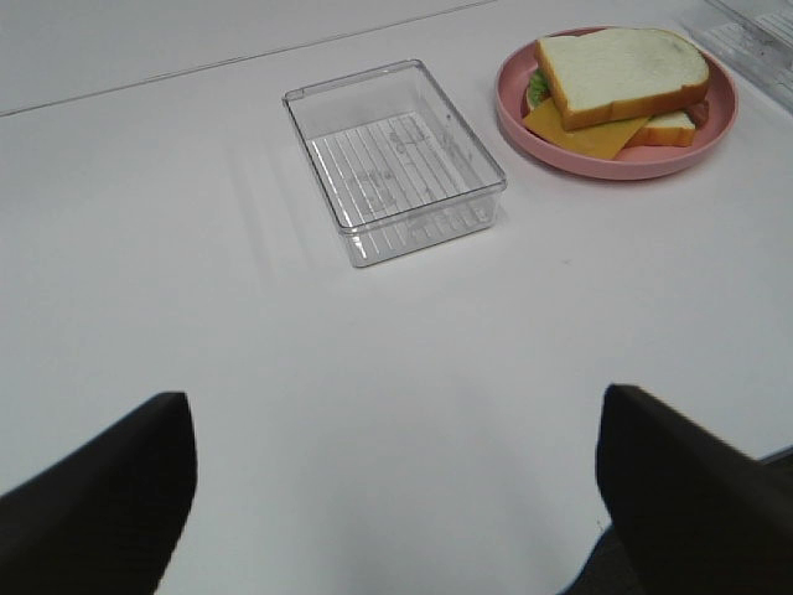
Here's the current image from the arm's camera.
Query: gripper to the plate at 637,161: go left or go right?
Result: right
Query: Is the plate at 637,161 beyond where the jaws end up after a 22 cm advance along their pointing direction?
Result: yes
